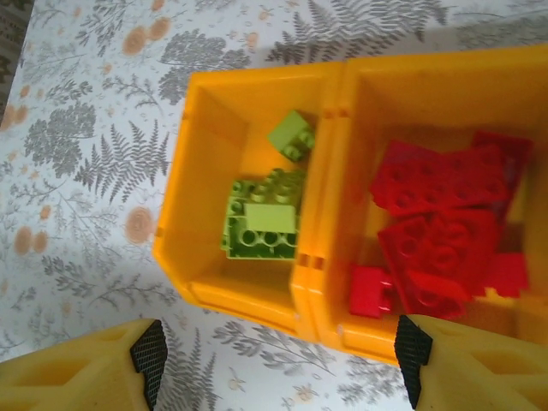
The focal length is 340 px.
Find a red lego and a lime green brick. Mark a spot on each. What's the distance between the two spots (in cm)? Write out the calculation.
Red lego: pixel (372, 282), depth ≈ 21.5 cm
Lime green brick: pixel (292, 137), depth ≈ 25.9 cm
Difference in the image plane ≈ 11.4 cm
Depth difference = 25.9 − 21.5 = 4.4 cm
Total distance = √(difference in the image plane² + depth difference²) = √(11.4² + 4.4²) = 12.2 cm
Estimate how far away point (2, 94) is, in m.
0.584
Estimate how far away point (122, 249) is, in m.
0.365
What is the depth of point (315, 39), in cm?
30.5
